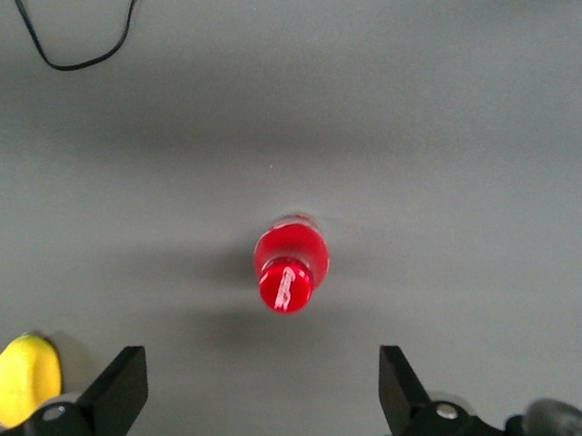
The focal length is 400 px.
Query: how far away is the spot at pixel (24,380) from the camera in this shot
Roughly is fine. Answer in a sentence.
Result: I'd say 35cm.
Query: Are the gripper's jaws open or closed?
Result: The jaws are open, with a wide gap between them.
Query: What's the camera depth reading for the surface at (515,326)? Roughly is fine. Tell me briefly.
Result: Somewhere near 38cm.
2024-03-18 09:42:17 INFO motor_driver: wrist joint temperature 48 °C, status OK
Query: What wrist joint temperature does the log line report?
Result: 48 °C
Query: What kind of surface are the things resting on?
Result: A plain grey surface
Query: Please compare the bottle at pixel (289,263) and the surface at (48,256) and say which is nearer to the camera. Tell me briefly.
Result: The bottle at pixel (289,263), I think.
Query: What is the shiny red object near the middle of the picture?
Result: It looks like a small red bottle with a rounded top.
